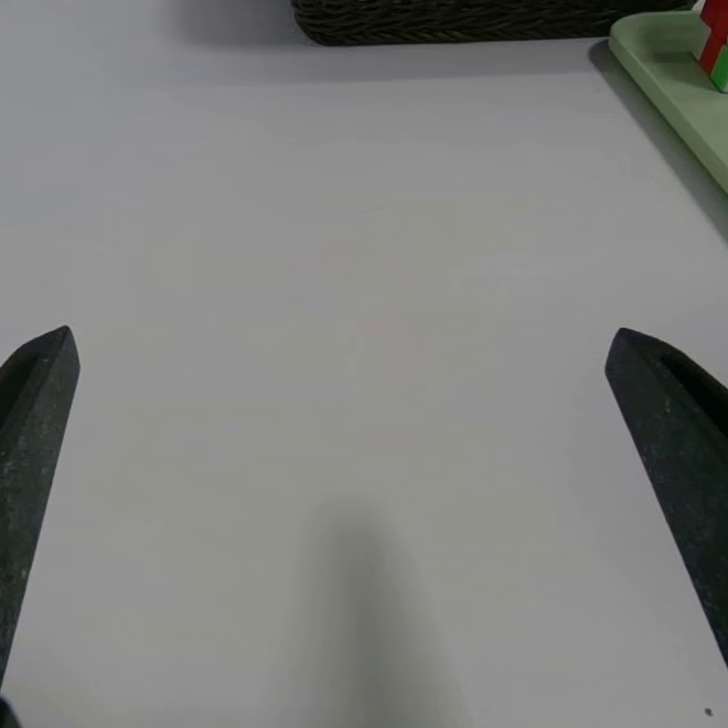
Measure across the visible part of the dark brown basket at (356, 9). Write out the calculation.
Actual span: about 21.1 cm
Edge pixels: (295, 9), (657, 9)
Apparent span = 657 - 295 = 362 px
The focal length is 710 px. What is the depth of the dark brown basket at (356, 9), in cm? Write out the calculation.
Depth = focal length * actual span / apparent span = 710 * 21.1 / 362 = 41.4 cm
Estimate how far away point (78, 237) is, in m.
0.307
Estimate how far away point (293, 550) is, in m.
0.199
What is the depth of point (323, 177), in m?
0.330
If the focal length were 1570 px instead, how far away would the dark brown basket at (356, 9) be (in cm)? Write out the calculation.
Depth = focal length * actual span / apparent span = 1570 * 21.1 / 362 = 91.5 cm
